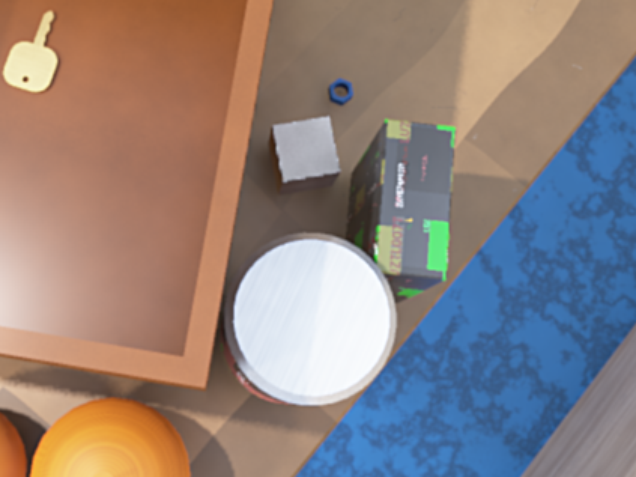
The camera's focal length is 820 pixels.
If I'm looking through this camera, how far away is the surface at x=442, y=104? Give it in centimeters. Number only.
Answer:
49.2
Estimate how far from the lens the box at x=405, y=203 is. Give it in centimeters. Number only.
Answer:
37.7
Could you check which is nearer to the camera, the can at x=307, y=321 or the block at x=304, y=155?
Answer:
can
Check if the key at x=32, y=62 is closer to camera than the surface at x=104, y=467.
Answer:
No
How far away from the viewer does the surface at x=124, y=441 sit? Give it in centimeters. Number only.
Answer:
36.7
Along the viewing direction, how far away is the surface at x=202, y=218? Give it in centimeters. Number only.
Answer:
45.6
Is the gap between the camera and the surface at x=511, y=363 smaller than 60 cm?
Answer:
No
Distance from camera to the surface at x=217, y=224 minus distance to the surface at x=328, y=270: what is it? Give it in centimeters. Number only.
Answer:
-6.4
